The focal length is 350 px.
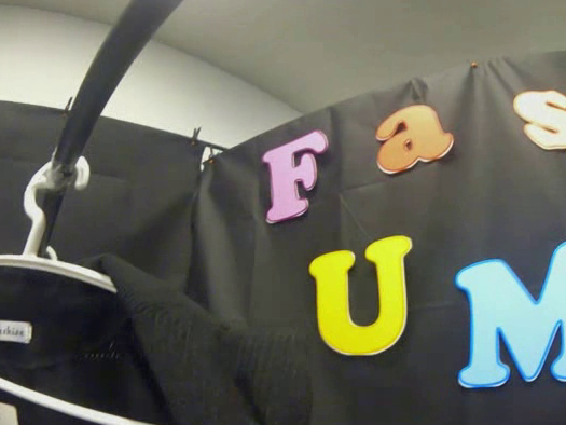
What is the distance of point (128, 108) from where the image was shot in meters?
1.970

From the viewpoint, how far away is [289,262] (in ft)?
3.308

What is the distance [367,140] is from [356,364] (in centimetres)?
70.1

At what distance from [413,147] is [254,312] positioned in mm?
720

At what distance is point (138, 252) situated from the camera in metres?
1.210

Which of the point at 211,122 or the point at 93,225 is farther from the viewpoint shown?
the point at 211,122

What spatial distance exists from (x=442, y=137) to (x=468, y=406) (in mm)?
730

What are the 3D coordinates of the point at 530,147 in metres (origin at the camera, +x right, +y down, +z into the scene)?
(0.580, -0.214, 0.659)

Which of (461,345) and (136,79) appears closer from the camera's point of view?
(461,345)

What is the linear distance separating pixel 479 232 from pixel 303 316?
523 millimetres

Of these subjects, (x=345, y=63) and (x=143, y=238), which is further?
(x=345, y=63)

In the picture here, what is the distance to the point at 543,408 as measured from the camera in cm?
41.3

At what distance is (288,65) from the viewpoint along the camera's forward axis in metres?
2.417

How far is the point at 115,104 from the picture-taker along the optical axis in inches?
75.68

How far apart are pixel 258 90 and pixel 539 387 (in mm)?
2885

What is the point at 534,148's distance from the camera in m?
0.652

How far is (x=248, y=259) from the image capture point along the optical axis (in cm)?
112.0

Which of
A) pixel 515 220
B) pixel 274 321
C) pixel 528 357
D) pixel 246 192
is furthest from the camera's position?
pixel 246 192

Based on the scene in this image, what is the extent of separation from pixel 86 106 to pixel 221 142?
1.379 m

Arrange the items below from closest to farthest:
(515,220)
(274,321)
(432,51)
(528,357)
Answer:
(528,357), (515,220), (274,321), (432,51)

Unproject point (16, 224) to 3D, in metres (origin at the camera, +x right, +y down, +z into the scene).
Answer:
(-1.053, -0.011, 1.081)

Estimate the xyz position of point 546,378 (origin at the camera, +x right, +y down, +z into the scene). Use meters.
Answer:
(0.516, 0.319, 0.444)

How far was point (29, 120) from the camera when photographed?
4.066 feet
